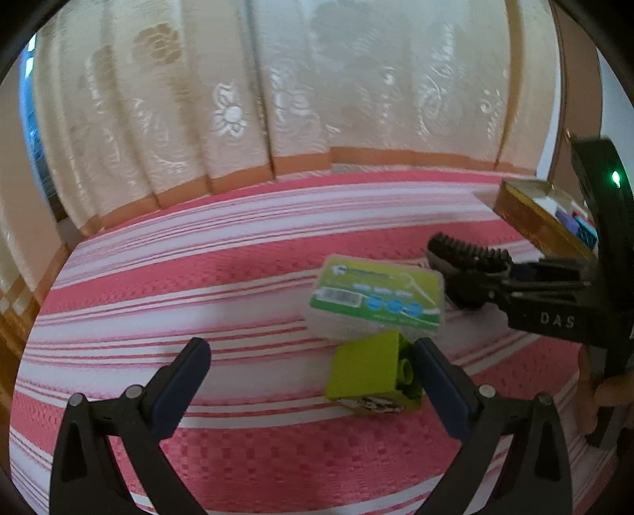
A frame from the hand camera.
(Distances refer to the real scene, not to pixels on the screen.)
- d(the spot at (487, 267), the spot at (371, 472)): 154 mm
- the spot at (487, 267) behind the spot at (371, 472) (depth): 50 mm
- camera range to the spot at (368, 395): 92 mm
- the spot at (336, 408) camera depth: 123 mm
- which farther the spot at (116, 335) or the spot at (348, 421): the spot at (116, 335)
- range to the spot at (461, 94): 286 mm
